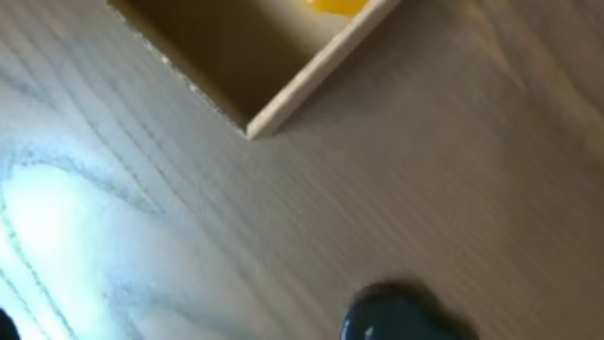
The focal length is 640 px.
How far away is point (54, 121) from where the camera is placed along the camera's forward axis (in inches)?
13.26

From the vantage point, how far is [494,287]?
0.338 meters

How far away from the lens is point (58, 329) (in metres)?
0.344

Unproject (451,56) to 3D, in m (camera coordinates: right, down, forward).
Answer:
(0.078, -0.060, 0.331)

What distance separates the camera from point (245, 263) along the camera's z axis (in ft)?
1.113

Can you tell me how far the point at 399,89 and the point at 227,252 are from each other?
0.123 m

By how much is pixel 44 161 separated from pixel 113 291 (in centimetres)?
7.7

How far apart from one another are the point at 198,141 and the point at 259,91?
0.135 ft

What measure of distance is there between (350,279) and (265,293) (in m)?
0.045

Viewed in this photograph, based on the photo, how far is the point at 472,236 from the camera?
336 mm

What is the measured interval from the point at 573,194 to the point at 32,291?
28.8 centimetres

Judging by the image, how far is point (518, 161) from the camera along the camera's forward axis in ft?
1.094

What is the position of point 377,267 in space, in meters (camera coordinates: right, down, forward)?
(0.040, 0.050, 0.338)

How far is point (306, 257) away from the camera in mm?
339

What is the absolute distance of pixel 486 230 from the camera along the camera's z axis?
1.102 feet

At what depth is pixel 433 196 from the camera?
1.100 ft

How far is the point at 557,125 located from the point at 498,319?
106 mm

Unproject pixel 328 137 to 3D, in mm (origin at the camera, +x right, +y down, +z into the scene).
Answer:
(14, -17, 335)
